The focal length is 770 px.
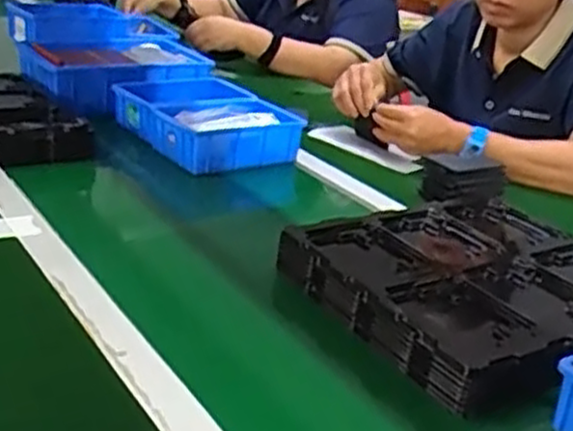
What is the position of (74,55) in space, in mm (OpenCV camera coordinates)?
(-319, -240, 1148)

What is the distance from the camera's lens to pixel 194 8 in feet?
5.795

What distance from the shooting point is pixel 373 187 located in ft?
3.649

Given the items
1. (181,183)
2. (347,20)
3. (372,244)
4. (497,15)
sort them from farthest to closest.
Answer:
(347,20)
(497,15)
(181,183)
(372,244)

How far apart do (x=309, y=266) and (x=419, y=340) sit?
15.8 cm

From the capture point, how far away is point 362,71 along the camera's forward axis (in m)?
1.266

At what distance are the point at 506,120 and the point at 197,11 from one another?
0.786 metres

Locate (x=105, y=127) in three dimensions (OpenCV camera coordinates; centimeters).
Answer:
(-26.3, -12.8, 110.9)

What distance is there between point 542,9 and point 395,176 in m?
0.417

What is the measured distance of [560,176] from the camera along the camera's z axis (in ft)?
3.784

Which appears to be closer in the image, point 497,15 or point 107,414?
point 107,414

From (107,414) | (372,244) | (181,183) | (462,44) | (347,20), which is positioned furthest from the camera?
(347,20)

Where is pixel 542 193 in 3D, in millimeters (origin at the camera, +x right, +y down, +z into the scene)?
(382, -32, 1168)

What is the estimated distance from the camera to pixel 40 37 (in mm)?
1240

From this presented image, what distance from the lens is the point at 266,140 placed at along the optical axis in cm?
107.9

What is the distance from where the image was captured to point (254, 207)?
3.588 ft

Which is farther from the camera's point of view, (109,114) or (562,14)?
(562,14)

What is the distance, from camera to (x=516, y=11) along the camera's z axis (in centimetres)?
126.1

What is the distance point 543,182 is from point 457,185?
214 millimetres

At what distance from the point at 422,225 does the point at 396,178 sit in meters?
0.255

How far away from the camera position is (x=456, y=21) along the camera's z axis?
1.454 metres

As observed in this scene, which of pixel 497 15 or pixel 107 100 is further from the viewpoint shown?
pixel 497 15

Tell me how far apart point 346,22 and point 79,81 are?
701 millimetres
